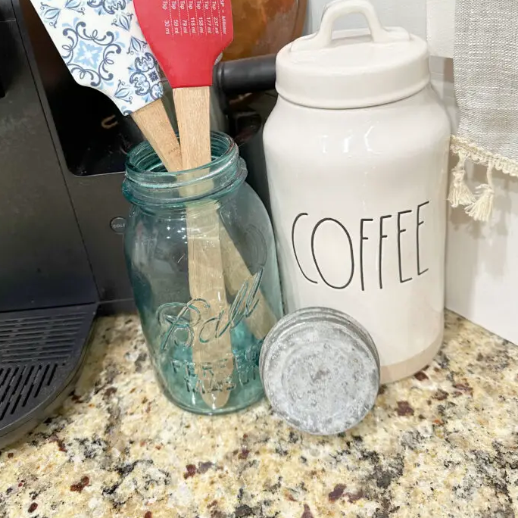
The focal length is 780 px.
**Looking at the picture, what's the actual width of the white ceramic coffee canister?
A. 11 centimetres
B. 18 centimetres**
A. 11 centimetres

**Any idea how wide the glass jar located at (x=202, y=276) is?
A. 10 centimetres
B. 16 centimetres**
A. 10 centimetres

**Q: distance between the white ceramic coffee canister located at (x=360, y=182) and the blue and white patterned spatula located at (x=95, y=26)?
A. 19 centimetres
B. 10 centimetres
C. 6 centimetres**
A. 19 centimetres

**Can u tell how long the white ceramic coffee canister is
A. 23 centimetres
B. 6 centimetres
C. 11 centimetres
D. 3 centimetres**
A. 23 centimetres

**Along its longest axis, how long is the glass jar located at (x=202, y=276)?
A. 18 centimetres
B. 10 centimetres**
A. 18 centimetres

